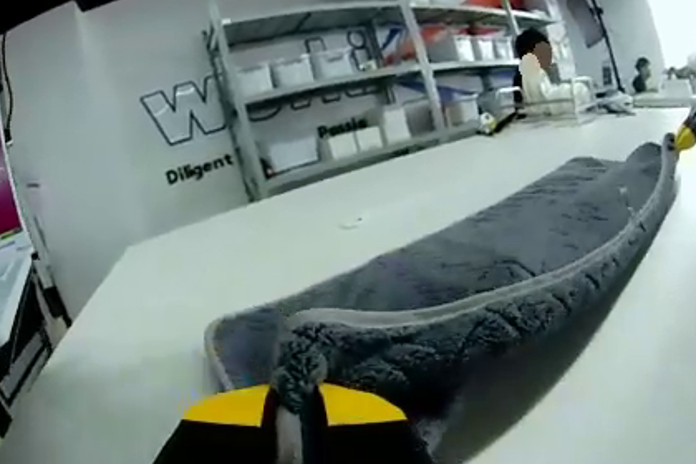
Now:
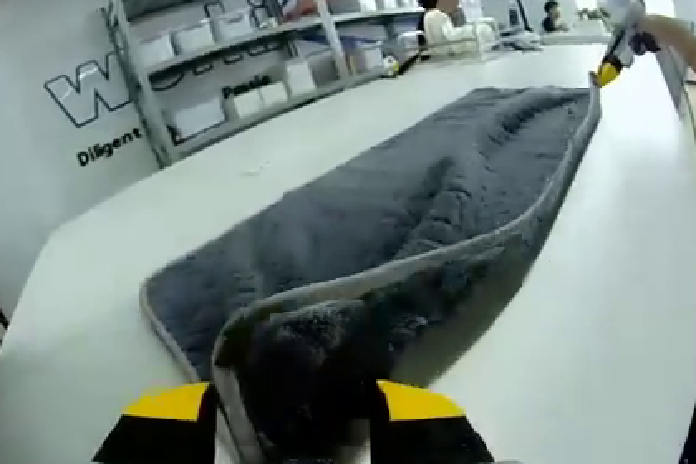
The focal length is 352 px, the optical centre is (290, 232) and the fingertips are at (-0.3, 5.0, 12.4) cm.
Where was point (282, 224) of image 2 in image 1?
[372, 290]
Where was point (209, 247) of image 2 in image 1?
[291, 301]
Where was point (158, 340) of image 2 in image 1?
[217, 385]
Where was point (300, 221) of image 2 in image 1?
[393, 294]
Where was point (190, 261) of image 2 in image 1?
[266, 314]
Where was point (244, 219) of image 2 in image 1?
[333, 277]
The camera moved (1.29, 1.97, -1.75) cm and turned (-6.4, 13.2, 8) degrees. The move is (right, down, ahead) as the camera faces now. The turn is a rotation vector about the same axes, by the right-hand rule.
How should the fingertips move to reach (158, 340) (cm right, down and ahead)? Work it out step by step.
Same point in image 1: (217, 385)
Lens distortion: too large to triangulate
Estimated depth ≈ 23.8 cm
Right of the camera ≈ -9.8 cm
Down from the camera ≈ 7.9 cm
Offset = (right, down, depth) − fingertips = (-9.8, 7.9, 23.8) − (-0.3, 5.0, 12.4) = (-9.5, 2.9, 11.4) cm
Would closing now pinch that exact spot? no
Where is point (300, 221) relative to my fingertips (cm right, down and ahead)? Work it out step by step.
Same point in image 1: (393, 294)
Lens distortion: too large to triangulate
Estimated depth ≈ 32.1 cm
Right of the camera = (x − centre x) × depth ÷ focal length = (300 − 290) × 32.1 ÷ 352 = 0.9 cm
Down from the camera = (y − centre y) × depth ÷ focal length = (221 − 232) × 32.1 ÷ 352 = -1.0 cm
Offset = (right, down, depth) − fingertips = (0.9, -1.0, 32.1) − (-0.3, 5.0, 12.4) = (1.2, -6.0, 19.7) cm
Would closing now pinch that exact spot? no
